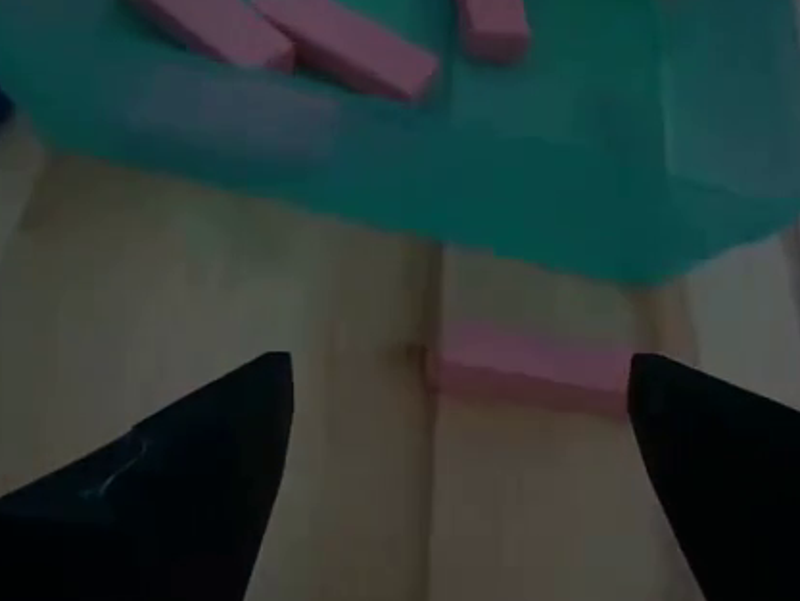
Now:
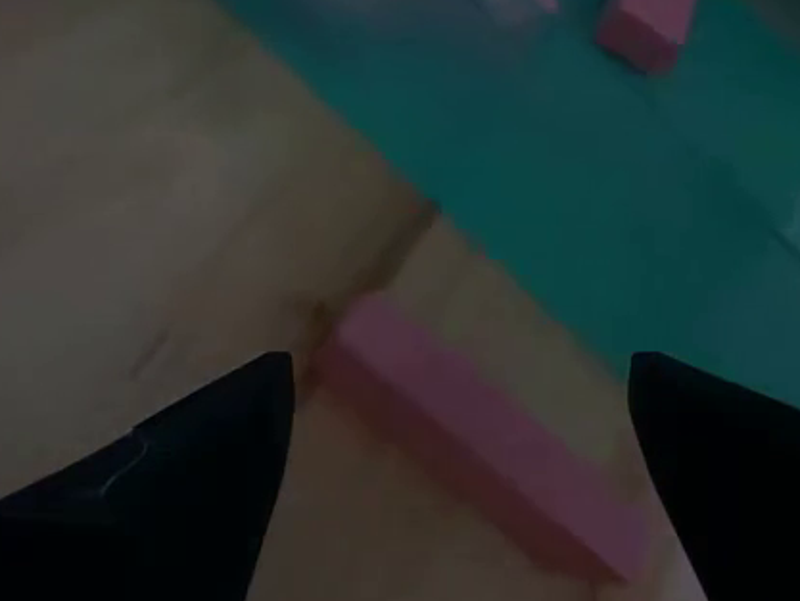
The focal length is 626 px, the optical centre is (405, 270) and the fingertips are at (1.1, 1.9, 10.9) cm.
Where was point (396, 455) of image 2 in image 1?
[507, 407]
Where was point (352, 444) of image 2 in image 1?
[478, 416]
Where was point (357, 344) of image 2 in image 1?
[452, 357]
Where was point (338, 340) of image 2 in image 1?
[440, 362]
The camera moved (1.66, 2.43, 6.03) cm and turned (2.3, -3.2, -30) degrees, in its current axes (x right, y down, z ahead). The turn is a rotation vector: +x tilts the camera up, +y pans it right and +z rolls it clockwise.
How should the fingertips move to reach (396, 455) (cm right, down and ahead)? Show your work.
Same point in image 1: (507, 407)
Lens distortion: small
With the camera's turn undone = (507, 407) rotated by (-2.3, 3.2, 30) degrees = (452, 476)
Shift in x = 452 − 396 = 56 px
Pixels from centre = 452 − 405 = 47 px
Depth = (focal length × move right − pixels from centre × move ahead) ÷ shift = (626 × 1.66 − 47 × 6.03) ÷ 56 = (1039.16 − 283.41) ÷ 56 = 755.75 ÷ 56 = 13.5 cm
Right of the camera = (x − centre x) × depth ÷ focal length = (396 − 405) × 13.5 ÷ 626 = -0.2 cm
Down from the camera = (y − centre y) × depth ÷ focal length = (455 − 270) × 13.5 ÷ 626 = 4.0 cm
Offset = (right, down, depth) − fingertips = (-0.2, 4.0, 13.5) − (1.1, 1.9, 10.9) = (-1.3, 2.1, 2.6) cm
Between the fingers? no
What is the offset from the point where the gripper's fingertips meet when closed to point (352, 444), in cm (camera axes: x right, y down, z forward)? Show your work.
Same point in image 1: (478, 416)
Lens distortion: small
With the camera's turn undone = (478, 416) rotated by (-2.3, 3.2, 30) degrees = (422, 469)
Shift in x = 422 − 352 = 70 px
Pixels from centre = 422 − 405 = 17 px
Depth = (focal length × move right − pixels from centre × move ahead) ÷ shift = (626 × 1.66 − 17 × 6.03) ÷ 70 = (1039.16 − 102.51) ÷ 70 = 936.65 ÷ 70 = 13.4 cm
Right of the camera = (x − centre x) × depth ÷ focal length = (352 − 405) × 13.4 ÷ 626 = -1.1 cm
Down from the camera = (y − centre y) × depth ÷ focal length = (444 − 270) × 13.4 ÷ 626 = 3.7 cm
Offset = (right, down, depth) − fingertips = (-1.1, 3.7, 13.4) − (1.1, 1.9, 10.9) = (-2.2, 1.8, 2.5) cm
Between the fingers? no
